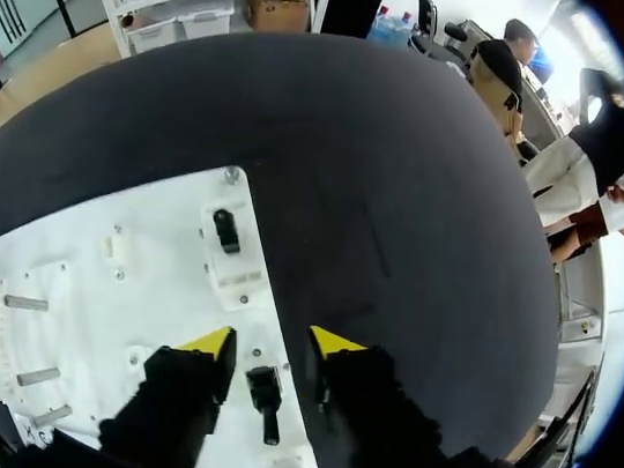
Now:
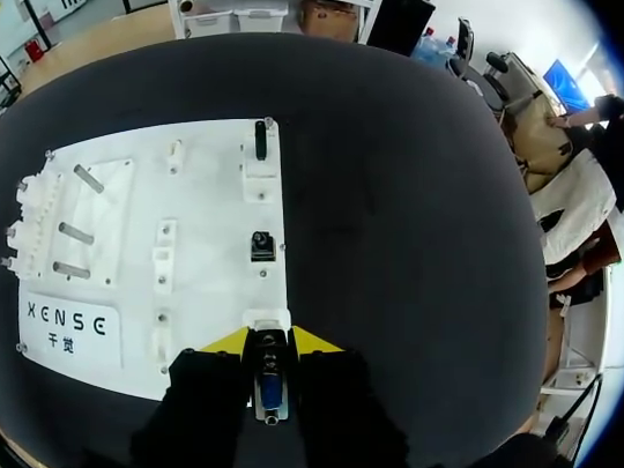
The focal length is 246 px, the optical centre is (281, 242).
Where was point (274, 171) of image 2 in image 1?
[255, 265]
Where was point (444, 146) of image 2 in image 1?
[449, 156]
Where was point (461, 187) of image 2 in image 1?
[475, 206]
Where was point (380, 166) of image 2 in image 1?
[389, 208]
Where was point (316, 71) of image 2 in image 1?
[283, 80]
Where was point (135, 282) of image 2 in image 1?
hidden
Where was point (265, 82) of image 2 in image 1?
[219, 108]
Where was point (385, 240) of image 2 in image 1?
[407, 309]
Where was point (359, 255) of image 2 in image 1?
[381, 338]
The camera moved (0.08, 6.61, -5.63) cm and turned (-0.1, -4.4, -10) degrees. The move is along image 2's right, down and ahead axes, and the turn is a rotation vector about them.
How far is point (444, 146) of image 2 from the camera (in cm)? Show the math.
Same point in image 1: (449, 156)
Lens distortion: too large to triangulate
Depth by eye: about 25.0 cm
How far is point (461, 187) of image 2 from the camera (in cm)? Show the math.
Same point in image 1: (475, 206)
Lens distortion: too large to triangulate
Depth by eye: about 23.5 cm
